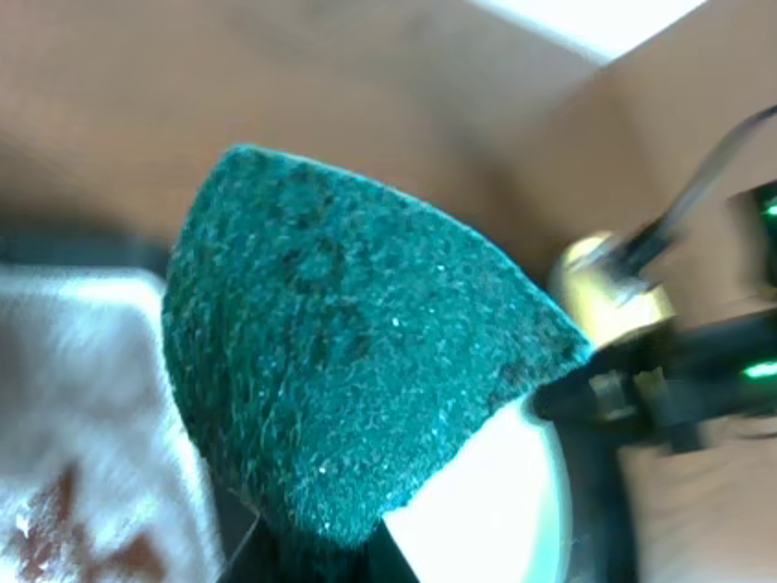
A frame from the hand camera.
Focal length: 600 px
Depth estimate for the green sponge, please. about 0.084 m
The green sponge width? about 0.055 m
